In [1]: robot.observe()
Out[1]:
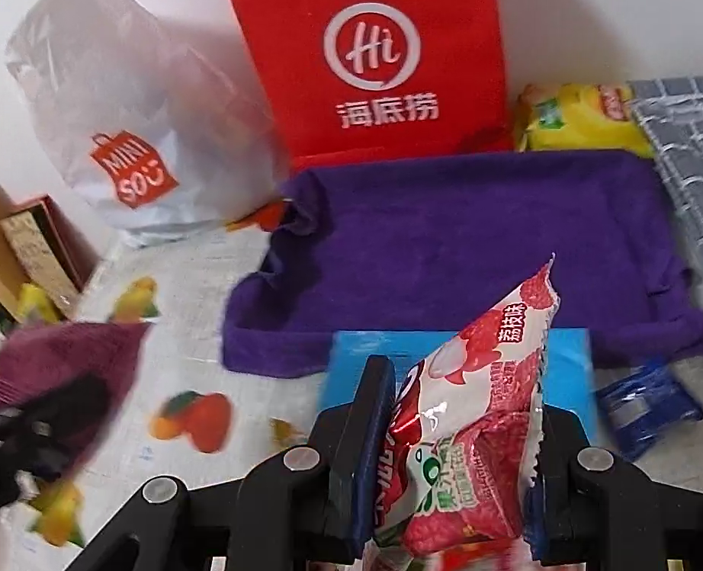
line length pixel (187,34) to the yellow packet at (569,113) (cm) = 45.1
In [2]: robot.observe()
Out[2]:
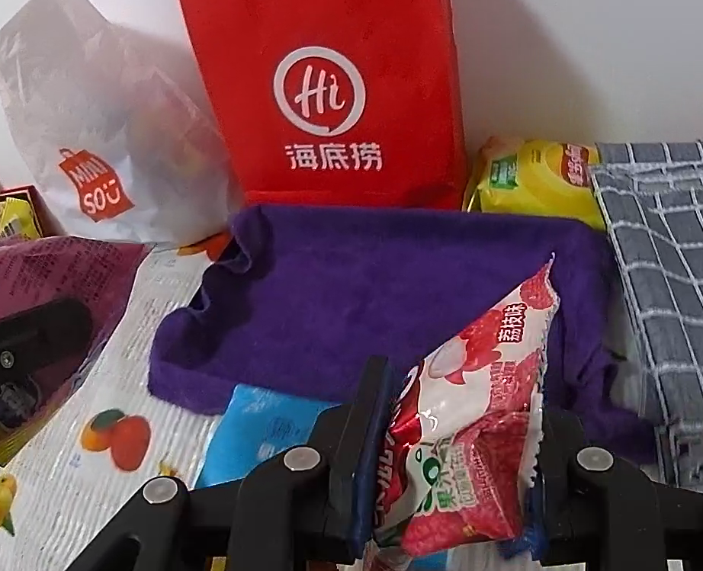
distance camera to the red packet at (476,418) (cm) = 8.2
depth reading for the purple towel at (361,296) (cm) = 40.9
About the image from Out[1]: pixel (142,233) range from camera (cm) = 52.6
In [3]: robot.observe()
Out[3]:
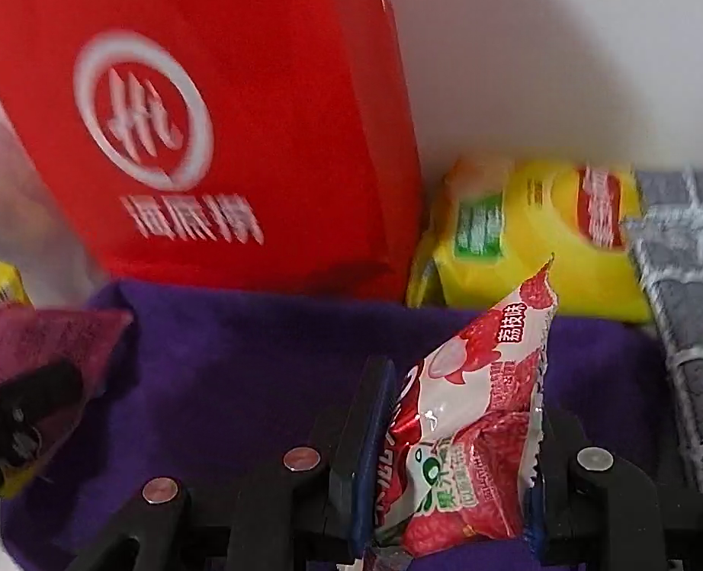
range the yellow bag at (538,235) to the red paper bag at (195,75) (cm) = 19.1
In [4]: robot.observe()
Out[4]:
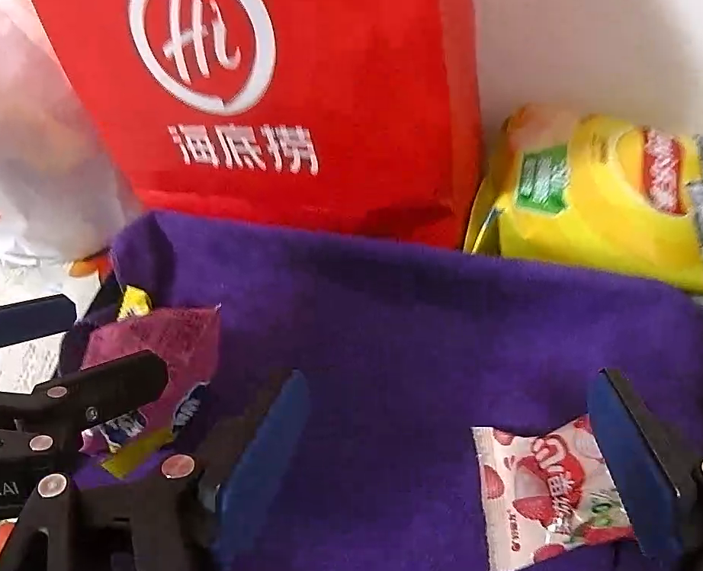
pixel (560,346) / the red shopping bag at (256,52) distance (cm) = 19.4
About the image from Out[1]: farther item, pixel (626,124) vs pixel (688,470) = pixel (626,124)
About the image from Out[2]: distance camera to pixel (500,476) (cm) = 7.3
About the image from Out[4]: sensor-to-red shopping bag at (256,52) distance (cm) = 17.9
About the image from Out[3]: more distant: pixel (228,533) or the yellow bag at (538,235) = yellow bag at (538,235)
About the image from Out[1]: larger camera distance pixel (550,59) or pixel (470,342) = pixel (550,59)
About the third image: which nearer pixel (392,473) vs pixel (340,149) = pixel (392,473)
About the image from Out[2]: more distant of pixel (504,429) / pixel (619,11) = pixel (619,11)
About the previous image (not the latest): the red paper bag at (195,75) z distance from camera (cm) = 17.3
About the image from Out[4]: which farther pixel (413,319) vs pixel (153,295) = pixel (153,295)
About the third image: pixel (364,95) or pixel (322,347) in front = pixel (364,95)
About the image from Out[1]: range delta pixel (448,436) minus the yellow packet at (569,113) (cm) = -32.1
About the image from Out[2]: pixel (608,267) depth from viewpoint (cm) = 33.9
